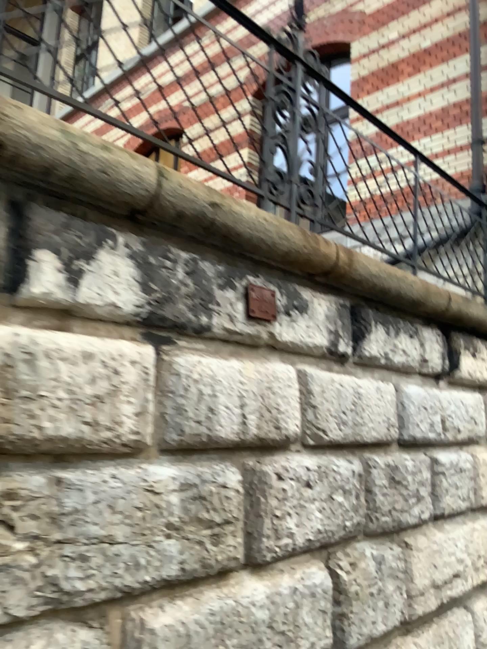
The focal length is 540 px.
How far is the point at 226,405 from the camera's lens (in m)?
2.14

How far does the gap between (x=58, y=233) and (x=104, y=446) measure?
0.71 m

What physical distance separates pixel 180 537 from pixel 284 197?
67.4 inches

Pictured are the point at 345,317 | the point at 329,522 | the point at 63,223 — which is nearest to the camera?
the point at 63,223

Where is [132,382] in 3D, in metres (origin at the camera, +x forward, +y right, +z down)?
(1.83, -0.38, 0.22)

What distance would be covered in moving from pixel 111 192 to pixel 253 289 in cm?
81

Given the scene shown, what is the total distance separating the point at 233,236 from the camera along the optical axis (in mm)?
2256

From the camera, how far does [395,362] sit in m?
3.30

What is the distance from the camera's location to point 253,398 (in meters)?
2.24

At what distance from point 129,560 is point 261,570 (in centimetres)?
74

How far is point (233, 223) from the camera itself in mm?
2205

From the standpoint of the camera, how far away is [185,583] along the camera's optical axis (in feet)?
6.28

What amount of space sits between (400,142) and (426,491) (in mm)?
2276

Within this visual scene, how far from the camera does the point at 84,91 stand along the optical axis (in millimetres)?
1970

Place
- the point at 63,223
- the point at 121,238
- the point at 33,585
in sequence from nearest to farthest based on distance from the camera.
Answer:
the point at 33,585
the point at 63,223
the point at 121,238

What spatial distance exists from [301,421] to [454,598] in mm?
1861

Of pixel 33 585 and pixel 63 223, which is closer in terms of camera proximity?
pixel 33 585

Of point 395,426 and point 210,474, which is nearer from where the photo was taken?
point 210,474

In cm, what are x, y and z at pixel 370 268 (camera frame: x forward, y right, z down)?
(299, 71, -27)

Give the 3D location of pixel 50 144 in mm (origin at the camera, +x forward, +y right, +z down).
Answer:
(1626, -581, -524)

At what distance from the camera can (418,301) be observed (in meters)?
3.28

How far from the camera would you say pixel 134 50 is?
214 centimetres

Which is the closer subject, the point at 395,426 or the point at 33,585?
the point at 33,585
